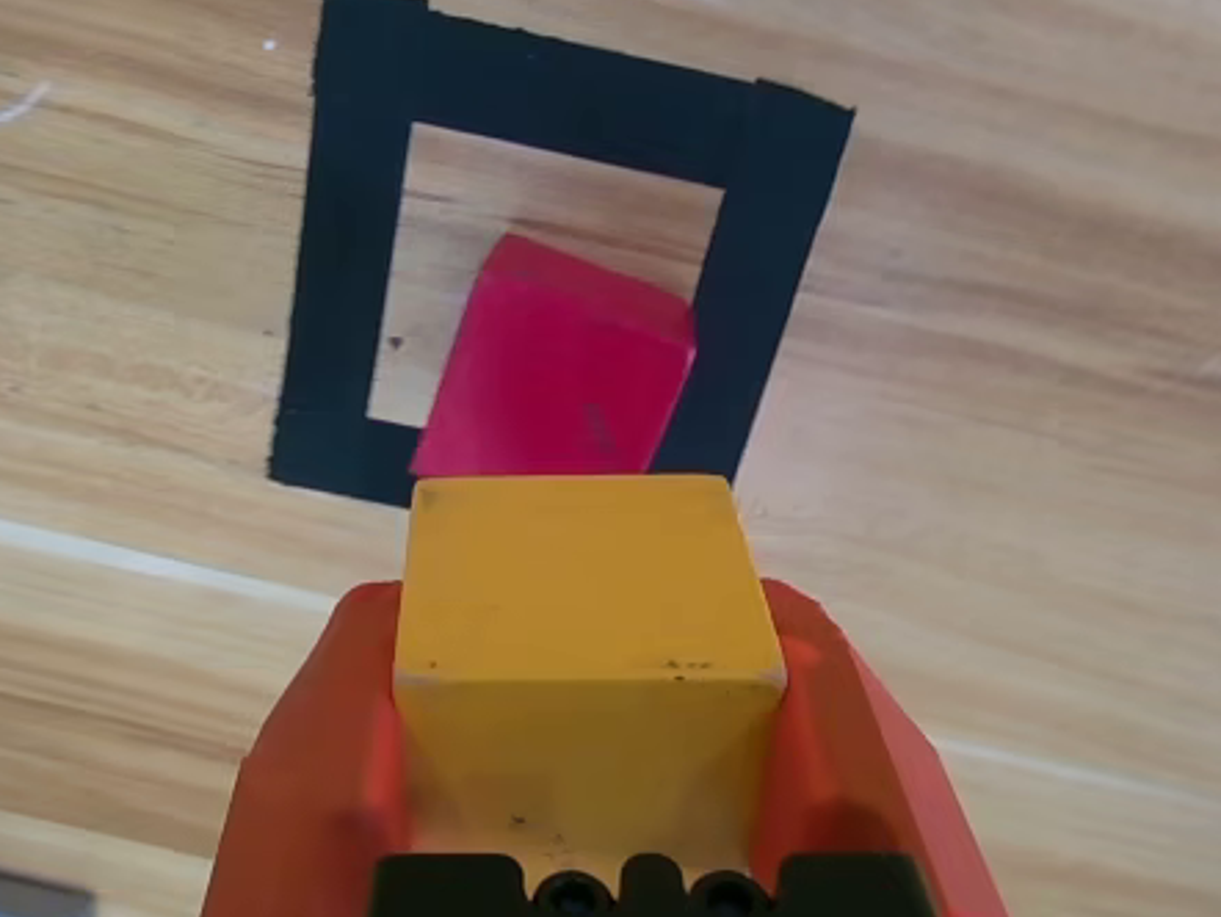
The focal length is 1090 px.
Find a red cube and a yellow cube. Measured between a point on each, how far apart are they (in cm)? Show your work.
Red cube: pixel (573, 354), depth ≈ 18.9 cm
Yellow cube: pixel (587, 667), depth ≈ 11.9 cm
Gap in the image plane ≈ 4.7 cm
Depth gap = 18.9 − 11.9 = 7.0 cm
Straight-line distance = √(gap in the image plane² + depth gap²) = √(4.7² + 7.0²) = 8.4 cm
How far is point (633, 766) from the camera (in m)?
0.13
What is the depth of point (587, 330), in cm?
18.7
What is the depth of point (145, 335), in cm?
23.5
